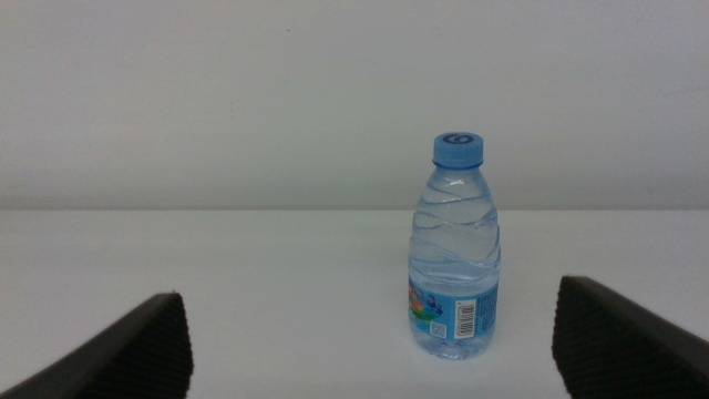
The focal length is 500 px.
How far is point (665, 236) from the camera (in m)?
0.54
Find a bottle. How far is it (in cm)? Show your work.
Position in the image: (454, 243)
Opposite edges: (454, 133), (454, 358)
Size in pixels = 358 − 133 = 225 px
True size ≈ 16.4 cm
Depth = focal length × true size / size in pixels = 500 × 16.4 / 225 = 36.4 cm
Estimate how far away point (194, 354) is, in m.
0.40
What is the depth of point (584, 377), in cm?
10.6
